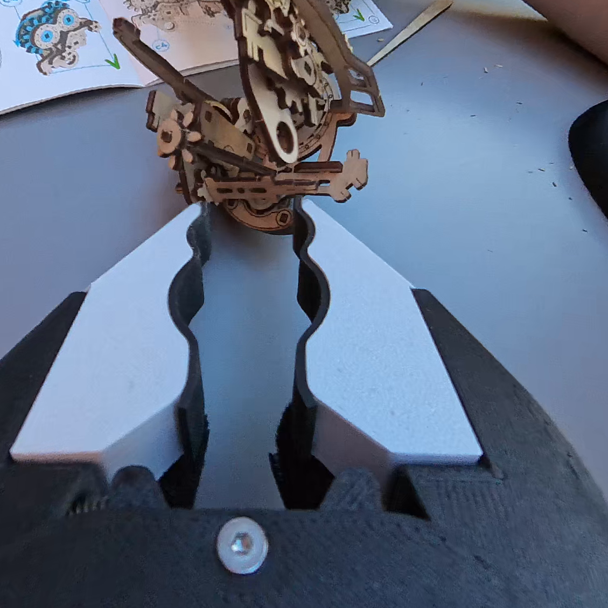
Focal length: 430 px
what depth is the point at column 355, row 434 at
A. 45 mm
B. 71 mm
B.
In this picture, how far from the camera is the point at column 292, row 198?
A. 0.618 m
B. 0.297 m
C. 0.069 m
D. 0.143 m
D.
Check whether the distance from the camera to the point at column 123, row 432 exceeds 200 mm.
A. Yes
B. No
B.
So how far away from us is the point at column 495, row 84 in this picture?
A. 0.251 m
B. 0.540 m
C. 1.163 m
A.
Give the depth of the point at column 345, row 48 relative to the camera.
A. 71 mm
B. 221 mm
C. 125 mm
C.
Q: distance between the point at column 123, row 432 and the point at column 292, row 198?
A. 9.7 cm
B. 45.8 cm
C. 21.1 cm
A.
